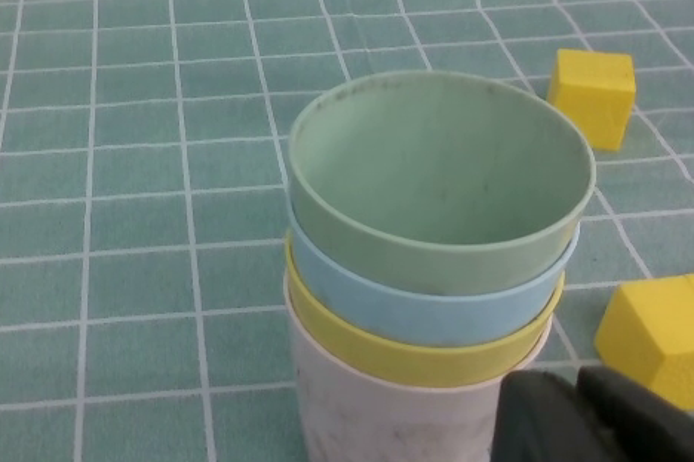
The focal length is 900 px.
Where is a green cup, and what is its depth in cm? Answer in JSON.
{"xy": [438, 182], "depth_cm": 29.6}
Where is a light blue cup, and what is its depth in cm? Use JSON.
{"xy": [429, 320], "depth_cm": 24.0}
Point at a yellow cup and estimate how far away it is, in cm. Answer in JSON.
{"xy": [435, 367], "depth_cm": 25.0}
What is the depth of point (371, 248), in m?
0.232
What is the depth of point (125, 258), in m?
0.425
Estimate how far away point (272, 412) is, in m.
0.356
